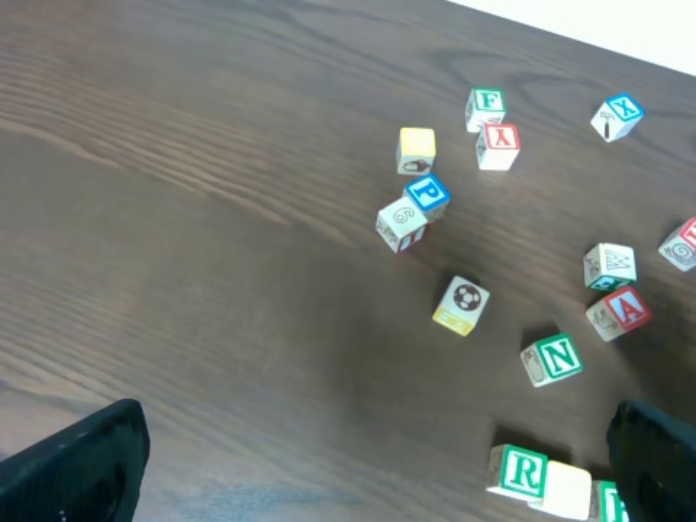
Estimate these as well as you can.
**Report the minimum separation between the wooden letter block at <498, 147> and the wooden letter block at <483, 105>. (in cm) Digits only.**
1.2

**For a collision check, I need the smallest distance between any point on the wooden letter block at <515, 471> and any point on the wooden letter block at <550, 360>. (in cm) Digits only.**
5.0

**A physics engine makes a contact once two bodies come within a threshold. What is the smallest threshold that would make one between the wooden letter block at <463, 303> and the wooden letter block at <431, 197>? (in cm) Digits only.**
5.8

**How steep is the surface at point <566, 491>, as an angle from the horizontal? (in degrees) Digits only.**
1

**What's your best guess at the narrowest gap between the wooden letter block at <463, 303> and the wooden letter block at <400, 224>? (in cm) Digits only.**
4.8

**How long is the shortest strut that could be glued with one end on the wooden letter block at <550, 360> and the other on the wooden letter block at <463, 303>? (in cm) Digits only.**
4.3

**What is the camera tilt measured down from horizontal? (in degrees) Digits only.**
64

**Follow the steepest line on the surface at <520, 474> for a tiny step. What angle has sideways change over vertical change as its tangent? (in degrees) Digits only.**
87

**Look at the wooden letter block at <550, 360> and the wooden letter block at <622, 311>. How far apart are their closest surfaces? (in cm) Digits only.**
4.3

